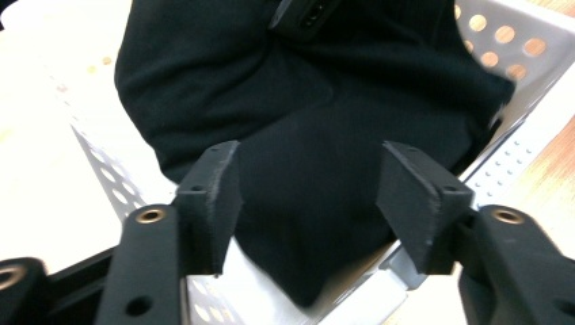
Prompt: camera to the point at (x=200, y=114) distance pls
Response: 6.7in

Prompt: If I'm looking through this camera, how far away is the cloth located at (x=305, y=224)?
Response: 5.7in

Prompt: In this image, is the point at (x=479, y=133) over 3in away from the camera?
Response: yes

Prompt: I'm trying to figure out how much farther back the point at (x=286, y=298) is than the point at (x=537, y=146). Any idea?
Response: 2.0in

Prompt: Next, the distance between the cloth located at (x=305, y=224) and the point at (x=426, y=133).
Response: 3.3in

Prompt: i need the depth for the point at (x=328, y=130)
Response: 6.5in

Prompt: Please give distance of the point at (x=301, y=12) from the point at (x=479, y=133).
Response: 4.6in

